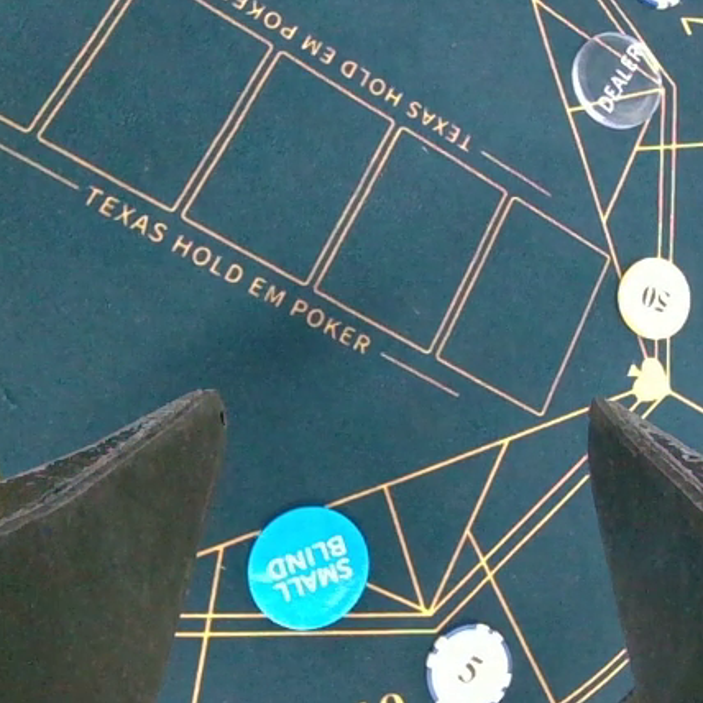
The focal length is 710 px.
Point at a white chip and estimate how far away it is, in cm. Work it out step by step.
Position in the image: (470, 654)
Opposite edges: (428, 676), (511, 665)
Size in the image = √((511 − 428)² + (676 − 665)²) = 84 px
Physical size ≈ 3.8 cm
Distance from the camera = focal length × physical size / size in the image = 710 × 3.8 / 84 = 32.1 cm
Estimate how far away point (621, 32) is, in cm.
37.2
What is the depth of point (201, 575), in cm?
28.7
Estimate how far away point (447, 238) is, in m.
0.333
